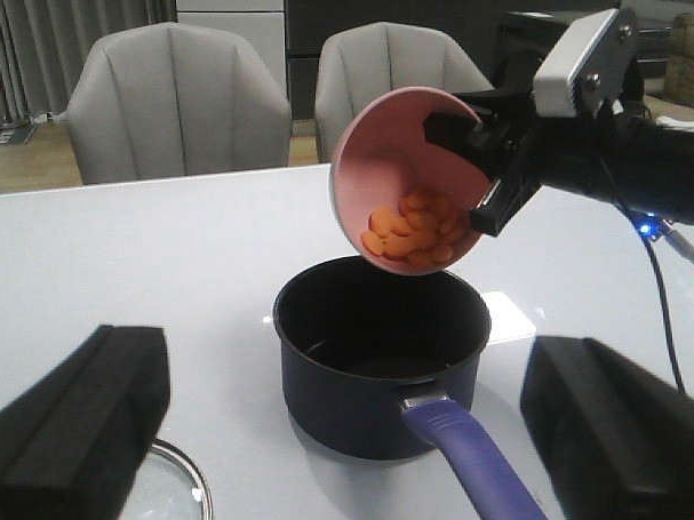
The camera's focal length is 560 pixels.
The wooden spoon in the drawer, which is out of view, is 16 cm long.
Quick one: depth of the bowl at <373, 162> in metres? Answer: 0.434 metres.
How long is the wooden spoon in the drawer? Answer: The wooden spoon is 16 cm long.
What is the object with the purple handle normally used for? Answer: It is normally used for cooking food.
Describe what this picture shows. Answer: A black robot arm tilts a pink bowl of orange pieces over a dark pot with a purple handle on a white table, with grey chairs behind it.
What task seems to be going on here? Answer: A robot arm seems to be pouring orange pieces from a pink bowl into a dark pot.
